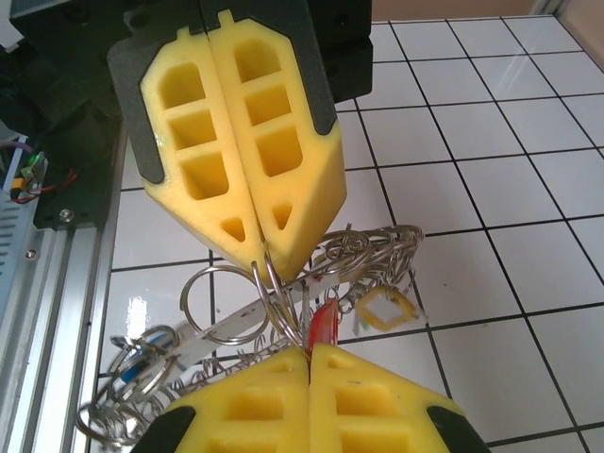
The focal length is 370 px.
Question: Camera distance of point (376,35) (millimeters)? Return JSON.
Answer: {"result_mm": 595}

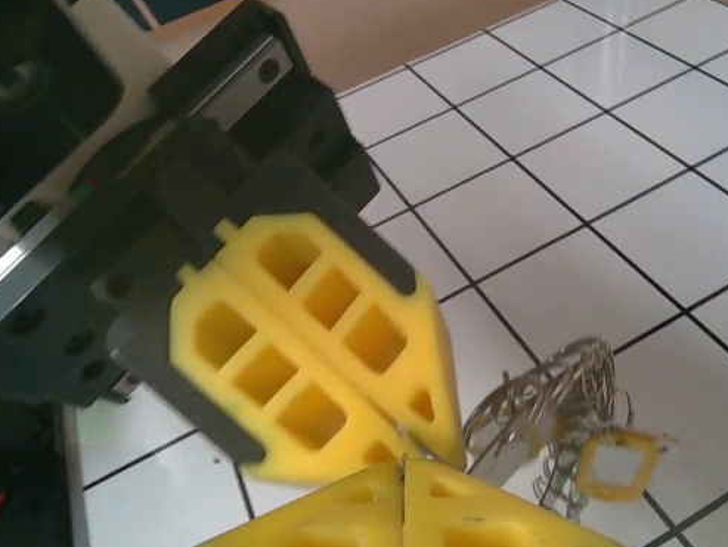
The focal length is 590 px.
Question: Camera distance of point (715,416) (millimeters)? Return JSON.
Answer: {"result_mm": 321}

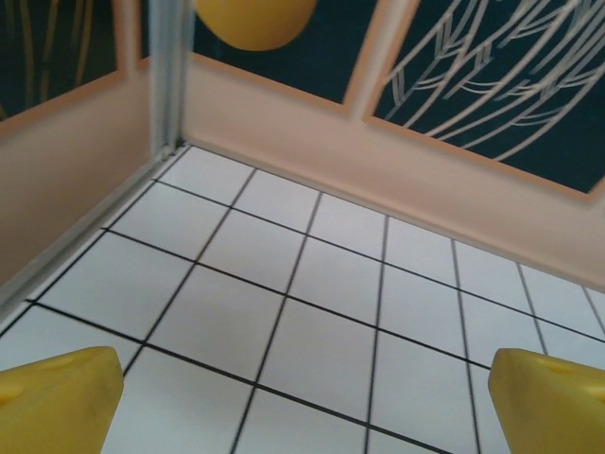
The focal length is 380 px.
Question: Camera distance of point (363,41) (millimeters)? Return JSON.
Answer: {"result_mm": 451}

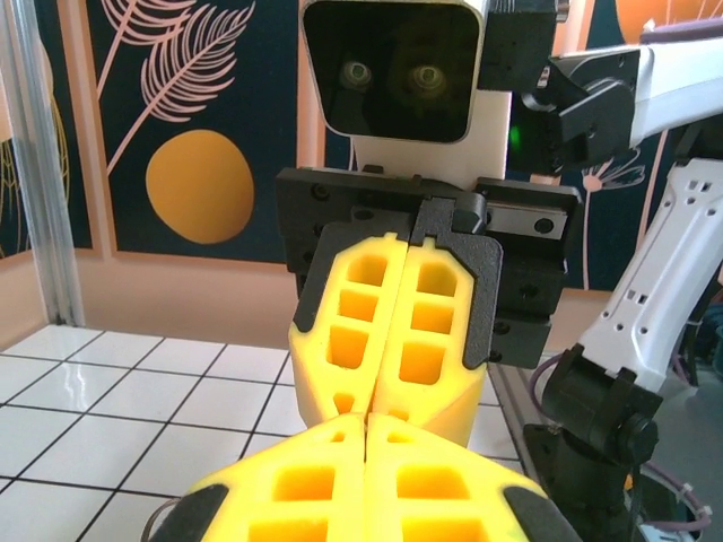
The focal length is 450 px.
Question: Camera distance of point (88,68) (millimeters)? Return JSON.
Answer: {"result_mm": 663}

